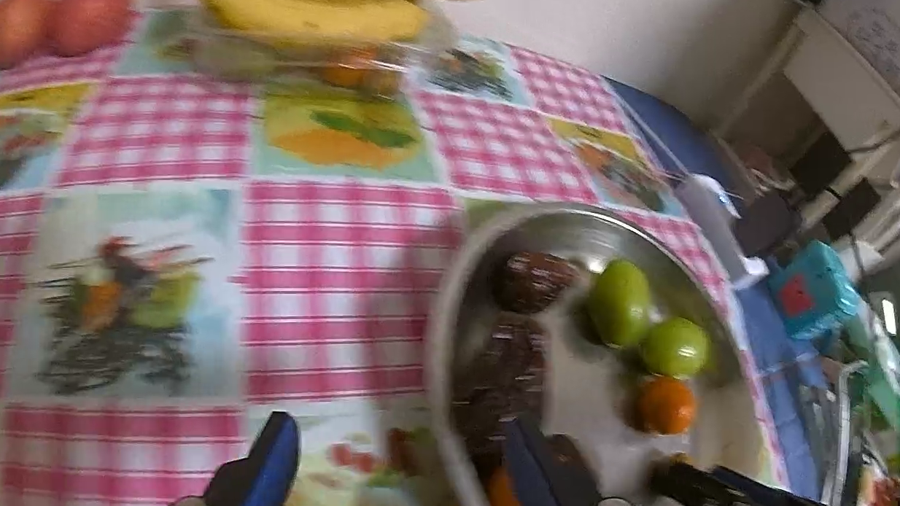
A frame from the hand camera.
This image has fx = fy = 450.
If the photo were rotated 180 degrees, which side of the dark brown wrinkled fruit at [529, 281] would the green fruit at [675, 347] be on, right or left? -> left
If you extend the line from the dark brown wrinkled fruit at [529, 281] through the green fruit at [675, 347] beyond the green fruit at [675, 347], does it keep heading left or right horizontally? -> right
